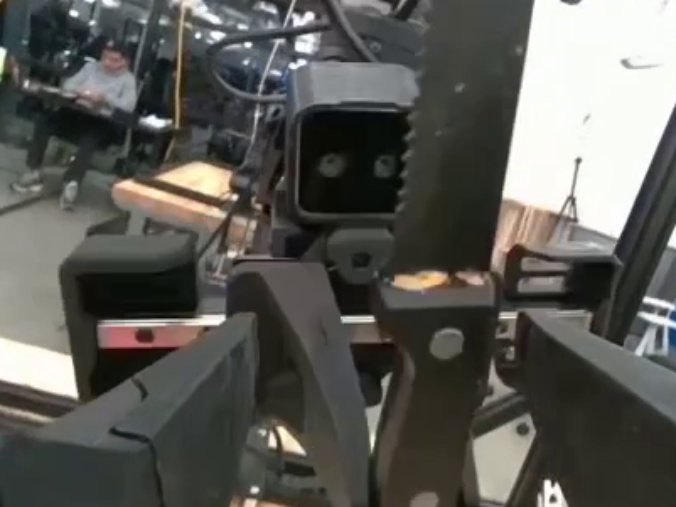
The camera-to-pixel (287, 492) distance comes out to 0.604 meters.
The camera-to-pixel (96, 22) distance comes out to 4.266 meters.
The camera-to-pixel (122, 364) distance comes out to 0.184 meters.
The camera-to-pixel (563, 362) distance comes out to 0.089 meters.
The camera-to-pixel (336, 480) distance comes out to 0.122 meters.
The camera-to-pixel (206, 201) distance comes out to 1.904 meters.
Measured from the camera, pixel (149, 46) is 4.338 meters away.
